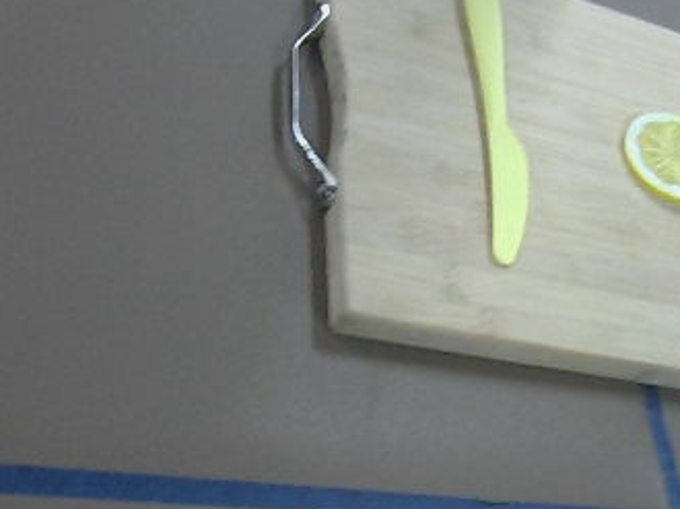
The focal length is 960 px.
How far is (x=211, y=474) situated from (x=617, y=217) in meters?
0.243

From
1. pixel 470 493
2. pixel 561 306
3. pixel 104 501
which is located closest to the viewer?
pixel 104 501

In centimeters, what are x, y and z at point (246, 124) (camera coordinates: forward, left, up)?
(42.8, 4.1, 5.7)

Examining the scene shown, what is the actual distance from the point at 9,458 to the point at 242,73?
0.684 feet

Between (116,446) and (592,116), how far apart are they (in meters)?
0.303

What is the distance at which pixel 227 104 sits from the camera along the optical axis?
430mm

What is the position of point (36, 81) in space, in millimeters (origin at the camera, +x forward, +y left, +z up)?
(395, 123, 70)

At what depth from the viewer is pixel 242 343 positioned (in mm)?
369

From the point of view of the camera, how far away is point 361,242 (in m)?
0.395

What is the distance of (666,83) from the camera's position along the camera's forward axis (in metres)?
0.545

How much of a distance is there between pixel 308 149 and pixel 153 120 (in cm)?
6.6

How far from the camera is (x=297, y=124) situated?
1.404 feet

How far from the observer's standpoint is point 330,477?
35.3 cm

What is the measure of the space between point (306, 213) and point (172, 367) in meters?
0.099

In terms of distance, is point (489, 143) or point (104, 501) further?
point (489, 143)

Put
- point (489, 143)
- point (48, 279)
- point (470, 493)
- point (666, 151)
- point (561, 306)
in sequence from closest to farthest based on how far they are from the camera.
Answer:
point (48, 279), point (470, 493), point (561, 306), point (489, 143), point (666, 151)

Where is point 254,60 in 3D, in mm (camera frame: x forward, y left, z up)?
(450, 39, 89)

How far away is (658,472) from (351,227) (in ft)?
0.575

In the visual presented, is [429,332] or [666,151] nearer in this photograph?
[429,332]

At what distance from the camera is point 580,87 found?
50.9 centimetres

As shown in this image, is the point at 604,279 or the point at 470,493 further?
the point at 604,279

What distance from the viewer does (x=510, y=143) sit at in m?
0.457

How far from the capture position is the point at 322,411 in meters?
0.367
